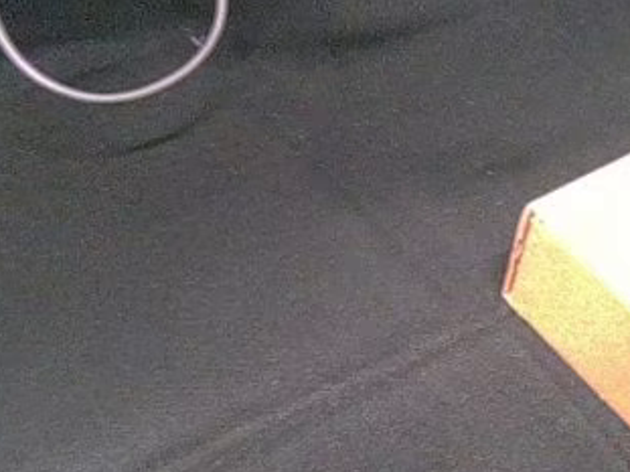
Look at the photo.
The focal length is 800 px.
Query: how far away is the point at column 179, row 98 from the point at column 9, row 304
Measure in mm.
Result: 115 mm
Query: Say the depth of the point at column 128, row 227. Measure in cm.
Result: 27.5 cm
